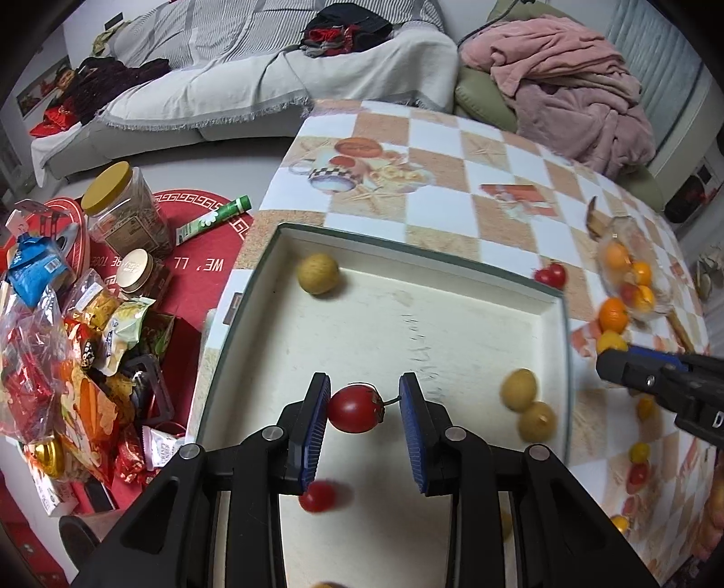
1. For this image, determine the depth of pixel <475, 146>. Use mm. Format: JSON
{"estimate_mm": 287}
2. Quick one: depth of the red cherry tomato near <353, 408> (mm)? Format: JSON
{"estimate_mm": 106}
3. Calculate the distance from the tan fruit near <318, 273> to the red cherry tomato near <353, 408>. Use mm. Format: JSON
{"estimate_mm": 92}
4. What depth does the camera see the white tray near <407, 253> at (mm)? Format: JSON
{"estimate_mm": 173}
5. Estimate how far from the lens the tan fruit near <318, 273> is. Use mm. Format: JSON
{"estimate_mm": 169}
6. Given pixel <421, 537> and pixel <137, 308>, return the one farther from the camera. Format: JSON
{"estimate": "pixel <137, 308>"}
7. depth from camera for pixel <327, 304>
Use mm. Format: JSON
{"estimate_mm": 183}
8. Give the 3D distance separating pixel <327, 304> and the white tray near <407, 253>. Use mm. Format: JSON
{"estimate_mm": 62}
